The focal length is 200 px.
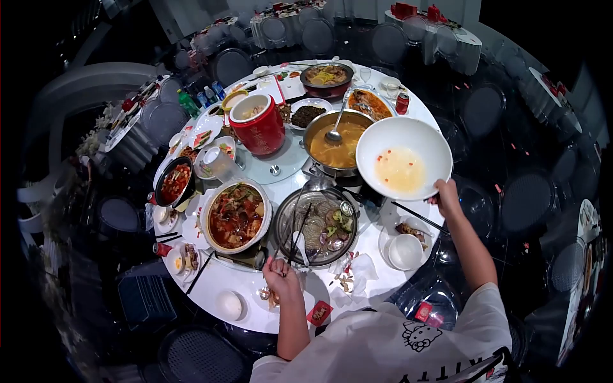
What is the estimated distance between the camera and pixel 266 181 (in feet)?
2.779

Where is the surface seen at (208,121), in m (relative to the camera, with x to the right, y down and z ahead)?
(-0.633, -0.425, 0.974)

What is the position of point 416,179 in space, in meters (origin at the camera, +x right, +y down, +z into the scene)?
(0.262, -0.037, 0.464)

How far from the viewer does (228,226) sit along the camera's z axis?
0.604m

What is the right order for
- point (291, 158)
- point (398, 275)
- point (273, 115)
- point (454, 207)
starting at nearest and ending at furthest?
point (454, 207) < point (398, 275) < point (273, 115) < point (291, 158)

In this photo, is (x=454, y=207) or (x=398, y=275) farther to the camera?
(x=398, y=275)

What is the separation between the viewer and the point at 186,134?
44.12 inches

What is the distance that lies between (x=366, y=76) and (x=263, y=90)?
0.610 meters

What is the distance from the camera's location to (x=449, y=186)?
356 millimetres

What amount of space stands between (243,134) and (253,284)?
618mm

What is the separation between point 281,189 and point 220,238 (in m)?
0.347

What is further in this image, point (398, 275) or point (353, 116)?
point (353, 116)

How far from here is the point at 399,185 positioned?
468 mm

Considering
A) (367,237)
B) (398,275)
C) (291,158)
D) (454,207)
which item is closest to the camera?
(454,207)

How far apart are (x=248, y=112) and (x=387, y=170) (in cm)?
65.6

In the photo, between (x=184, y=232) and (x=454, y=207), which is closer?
(x=454, y=207)

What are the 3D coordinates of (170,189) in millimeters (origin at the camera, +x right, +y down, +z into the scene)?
(-701, -19, 754)

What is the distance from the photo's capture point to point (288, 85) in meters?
1.110

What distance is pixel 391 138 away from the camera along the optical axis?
511 millimetres

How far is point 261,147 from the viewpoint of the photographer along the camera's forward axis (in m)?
0.823

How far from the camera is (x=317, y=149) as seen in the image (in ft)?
2.363

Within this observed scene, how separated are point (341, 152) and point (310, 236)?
0.320 meters

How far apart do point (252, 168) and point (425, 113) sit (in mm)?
948
